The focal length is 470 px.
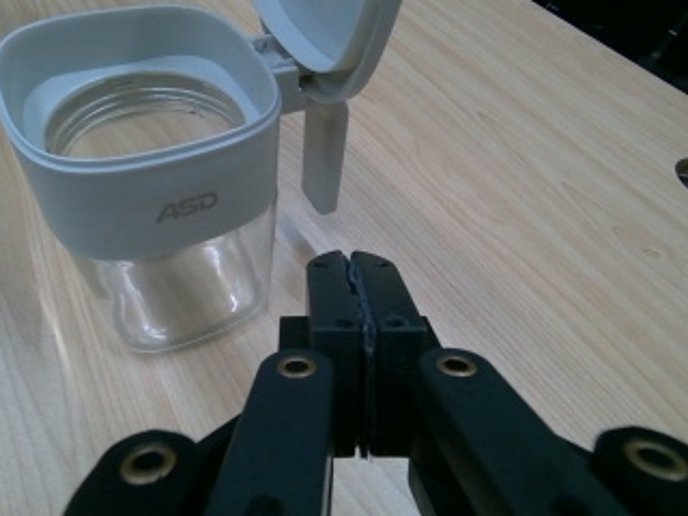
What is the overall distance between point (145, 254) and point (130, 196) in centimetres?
2.3

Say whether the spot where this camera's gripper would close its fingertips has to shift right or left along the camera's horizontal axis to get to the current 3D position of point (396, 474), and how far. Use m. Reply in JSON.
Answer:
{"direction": "right", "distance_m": 0.020}

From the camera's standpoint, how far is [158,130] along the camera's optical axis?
267 mm

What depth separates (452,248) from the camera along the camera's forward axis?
0.828ft

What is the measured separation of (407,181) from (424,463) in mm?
220

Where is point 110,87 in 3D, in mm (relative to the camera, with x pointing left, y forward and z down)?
(80, 154, -59)

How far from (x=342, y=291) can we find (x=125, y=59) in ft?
0.41

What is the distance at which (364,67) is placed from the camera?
0.13 m

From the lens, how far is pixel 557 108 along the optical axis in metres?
0.35

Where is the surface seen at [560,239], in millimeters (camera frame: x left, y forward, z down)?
(-119, 269, -10)

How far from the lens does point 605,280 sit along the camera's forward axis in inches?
10.11

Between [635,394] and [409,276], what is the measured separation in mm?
112

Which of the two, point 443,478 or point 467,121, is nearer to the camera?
point 443,478

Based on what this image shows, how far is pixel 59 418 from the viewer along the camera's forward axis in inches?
6.59

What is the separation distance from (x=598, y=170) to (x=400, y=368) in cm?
29.0

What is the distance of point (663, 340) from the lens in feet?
0.79

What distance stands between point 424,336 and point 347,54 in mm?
85

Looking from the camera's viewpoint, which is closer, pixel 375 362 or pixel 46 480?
pixel 375 362

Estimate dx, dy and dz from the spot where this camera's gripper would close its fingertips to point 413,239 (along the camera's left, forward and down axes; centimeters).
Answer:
(-3.7, 13.8, -1.6)

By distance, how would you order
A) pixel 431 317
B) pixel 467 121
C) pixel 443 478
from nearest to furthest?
pixel 443 478, pixel 431 317, pixel 467 121

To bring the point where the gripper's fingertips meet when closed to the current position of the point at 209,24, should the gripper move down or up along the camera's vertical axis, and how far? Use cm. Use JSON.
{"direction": "up", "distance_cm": 8.7}

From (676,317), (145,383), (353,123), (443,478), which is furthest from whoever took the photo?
(353,123)

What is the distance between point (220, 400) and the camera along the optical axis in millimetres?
182

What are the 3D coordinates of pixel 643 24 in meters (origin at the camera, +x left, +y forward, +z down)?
(-1.123, 1.842, -0.878)

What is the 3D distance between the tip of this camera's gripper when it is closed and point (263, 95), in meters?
0.07

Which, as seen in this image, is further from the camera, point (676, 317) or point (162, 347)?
point (676, 317)

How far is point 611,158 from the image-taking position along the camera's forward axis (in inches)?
12.76
